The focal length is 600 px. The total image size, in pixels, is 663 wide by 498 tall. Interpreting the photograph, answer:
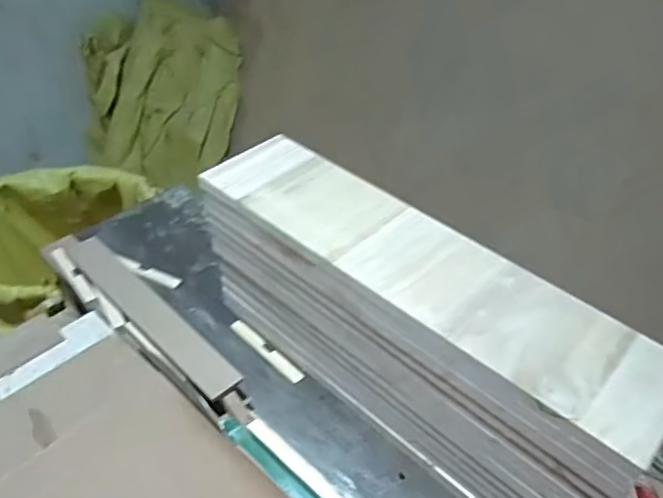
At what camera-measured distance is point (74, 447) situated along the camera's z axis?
0.70 m

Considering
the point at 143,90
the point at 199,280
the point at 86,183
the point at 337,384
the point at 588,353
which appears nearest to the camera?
the point at 588,353

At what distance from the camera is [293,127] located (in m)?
2.07

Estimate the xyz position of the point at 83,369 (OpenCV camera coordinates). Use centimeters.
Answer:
(-32.1, 15.6, 77.5)

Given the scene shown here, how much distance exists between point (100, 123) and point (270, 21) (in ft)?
2.35

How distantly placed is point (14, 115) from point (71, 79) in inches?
10.20

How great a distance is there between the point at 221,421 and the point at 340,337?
179mm

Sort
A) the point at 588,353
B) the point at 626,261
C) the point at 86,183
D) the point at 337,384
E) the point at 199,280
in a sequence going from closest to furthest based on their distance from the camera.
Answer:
the point at 588,353
the point at 337,384
the point at 199,280
the point at 86,183
the point at 626,261

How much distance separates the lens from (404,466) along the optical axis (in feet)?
2.37

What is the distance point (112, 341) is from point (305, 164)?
0.35 m

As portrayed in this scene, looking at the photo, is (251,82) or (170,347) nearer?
(170,347)

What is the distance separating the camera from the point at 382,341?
0.64m

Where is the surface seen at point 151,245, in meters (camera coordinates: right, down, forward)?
(-0.306, -0.006, 1.015)

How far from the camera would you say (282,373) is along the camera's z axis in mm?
818

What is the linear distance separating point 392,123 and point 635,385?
4.907 feet

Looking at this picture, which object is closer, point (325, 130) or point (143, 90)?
point (325, 130)

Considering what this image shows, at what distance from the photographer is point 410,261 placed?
62.6cm

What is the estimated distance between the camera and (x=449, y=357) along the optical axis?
567 millimetres

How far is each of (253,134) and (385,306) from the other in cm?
178.1

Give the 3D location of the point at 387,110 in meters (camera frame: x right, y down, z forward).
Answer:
(0.180, -0.445, 1.911)

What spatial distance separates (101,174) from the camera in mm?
1303

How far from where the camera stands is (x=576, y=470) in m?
0.52

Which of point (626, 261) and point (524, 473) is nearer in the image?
point (524, 473)
